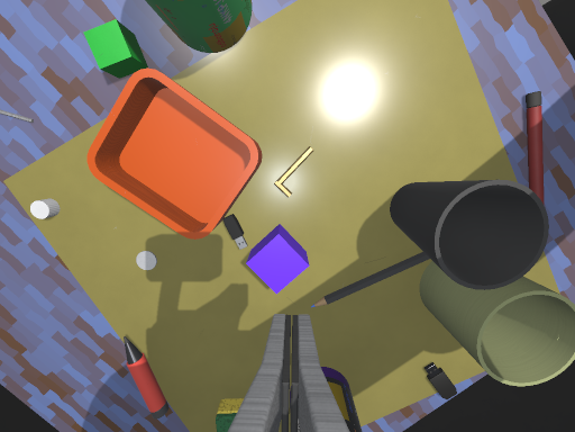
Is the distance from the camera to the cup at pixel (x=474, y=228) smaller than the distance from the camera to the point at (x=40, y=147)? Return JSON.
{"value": true}

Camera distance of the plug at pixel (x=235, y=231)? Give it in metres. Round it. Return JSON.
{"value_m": 0.27}

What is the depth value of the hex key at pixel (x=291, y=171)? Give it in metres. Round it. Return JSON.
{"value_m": 0.27}

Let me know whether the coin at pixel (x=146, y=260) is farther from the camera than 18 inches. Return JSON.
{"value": false}

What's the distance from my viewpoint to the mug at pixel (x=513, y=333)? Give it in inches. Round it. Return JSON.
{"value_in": 10}

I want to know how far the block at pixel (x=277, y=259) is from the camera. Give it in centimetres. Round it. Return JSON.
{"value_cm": 25}

